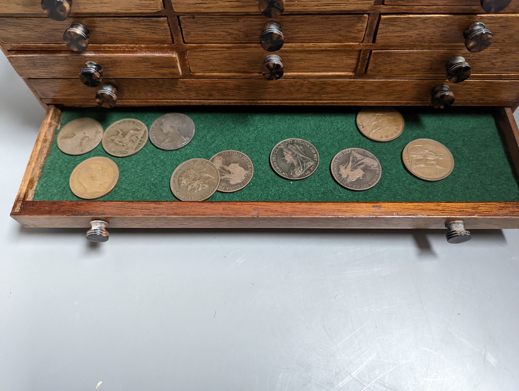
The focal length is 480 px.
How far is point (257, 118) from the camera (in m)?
0.308
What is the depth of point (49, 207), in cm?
26.0
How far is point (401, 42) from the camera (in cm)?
24.5
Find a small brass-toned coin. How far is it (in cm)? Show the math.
Position in the image: (428, 159)
Edge pixels: (403, 150), (453, 169)
Span in the image = sqrt((453 - 403)^2 + (169 - 150)^2) = 53 px
Actual span ≈ 3.2 cm
Distance = focal length * actual span / span in the image = 480 * 3.2 / 53 = 29.0 cm
